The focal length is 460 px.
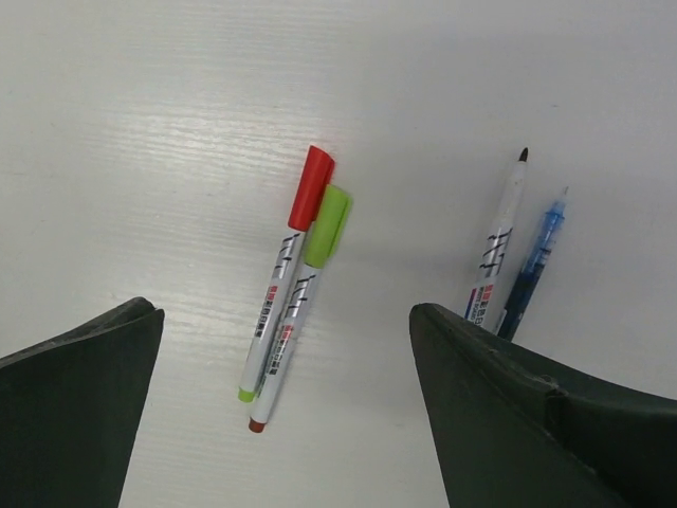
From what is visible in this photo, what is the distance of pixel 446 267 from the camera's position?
0.242 m

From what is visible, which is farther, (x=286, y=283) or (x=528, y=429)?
(x=286, y=283)

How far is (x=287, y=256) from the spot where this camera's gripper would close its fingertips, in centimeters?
8.6

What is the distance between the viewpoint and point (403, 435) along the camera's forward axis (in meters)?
0.260

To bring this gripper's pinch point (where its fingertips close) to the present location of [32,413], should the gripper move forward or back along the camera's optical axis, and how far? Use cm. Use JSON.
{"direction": "back", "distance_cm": 7.7}

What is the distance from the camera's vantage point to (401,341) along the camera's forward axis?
250 mm

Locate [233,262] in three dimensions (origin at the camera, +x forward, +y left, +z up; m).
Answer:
(0.242, 0.057, -0.005)

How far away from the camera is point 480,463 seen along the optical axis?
9.9 centimetres

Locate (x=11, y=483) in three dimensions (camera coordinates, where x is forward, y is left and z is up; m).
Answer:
(0.066, 0.051, -0.036)

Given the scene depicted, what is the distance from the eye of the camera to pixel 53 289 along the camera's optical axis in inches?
9.65

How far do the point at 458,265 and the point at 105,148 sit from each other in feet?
0.642

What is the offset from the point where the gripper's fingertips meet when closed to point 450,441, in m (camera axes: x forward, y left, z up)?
(-0.031, -0.046, -0.029)

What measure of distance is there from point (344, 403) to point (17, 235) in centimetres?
20.8

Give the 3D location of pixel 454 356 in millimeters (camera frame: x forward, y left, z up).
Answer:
(113, -27, -25)

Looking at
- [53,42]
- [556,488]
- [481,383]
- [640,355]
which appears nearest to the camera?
[556,488]

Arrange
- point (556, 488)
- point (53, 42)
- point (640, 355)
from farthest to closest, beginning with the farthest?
point (640, 355) > point (53, 42) > point (556, 488)

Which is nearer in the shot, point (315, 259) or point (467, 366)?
point (467, 366)

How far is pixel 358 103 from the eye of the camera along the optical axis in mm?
228

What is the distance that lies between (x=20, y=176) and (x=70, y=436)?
20.9 centimetres

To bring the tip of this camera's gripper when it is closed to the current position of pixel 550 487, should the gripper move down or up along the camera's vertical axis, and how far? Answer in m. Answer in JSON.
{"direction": "down", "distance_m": 0.019}

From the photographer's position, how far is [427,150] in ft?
0.761

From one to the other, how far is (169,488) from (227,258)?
0.489 feet

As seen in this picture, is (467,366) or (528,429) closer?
(528,429)

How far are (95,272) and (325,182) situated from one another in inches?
5.43

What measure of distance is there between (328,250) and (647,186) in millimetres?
158

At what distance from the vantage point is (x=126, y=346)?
114 millimetres

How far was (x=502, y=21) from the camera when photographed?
222 mm
